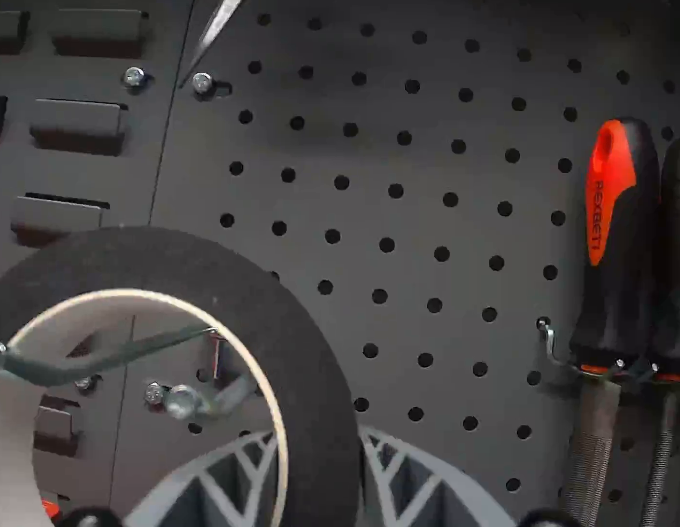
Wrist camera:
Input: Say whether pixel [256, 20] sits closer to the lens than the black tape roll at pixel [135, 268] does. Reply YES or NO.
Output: NO
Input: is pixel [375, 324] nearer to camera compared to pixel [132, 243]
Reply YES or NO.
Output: NO
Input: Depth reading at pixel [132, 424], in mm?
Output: It's 214 millimetres away.
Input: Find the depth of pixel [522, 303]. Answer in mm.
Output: 214 millimetres.
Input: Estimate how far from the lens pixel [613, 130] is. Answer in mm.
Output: The camera is 195 millimetres from pixel [613, 130].
